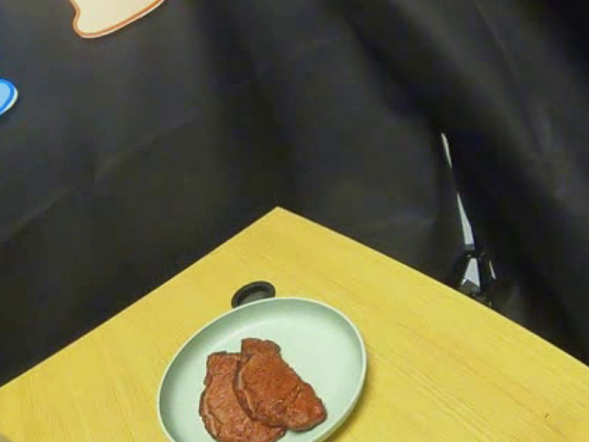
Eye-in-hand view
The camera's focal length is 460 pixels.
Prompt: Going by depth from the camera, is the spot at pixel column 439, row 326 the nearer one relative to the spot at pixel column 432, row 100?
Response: Yes.

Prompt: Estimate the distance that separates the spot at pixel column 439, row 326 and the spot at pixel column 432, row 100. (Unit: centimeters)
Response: 49.2 cm.

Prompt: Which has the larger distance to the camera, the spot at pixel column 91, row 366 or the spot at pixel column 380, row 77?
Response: The spot at pixel column 380, row 77.

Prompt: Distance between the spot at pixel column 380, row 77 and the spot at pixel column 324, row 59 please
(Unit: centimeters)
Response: 11.0 cm.

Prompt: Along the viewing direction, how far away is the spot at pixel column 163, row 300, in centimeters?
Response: 58.8 cm.

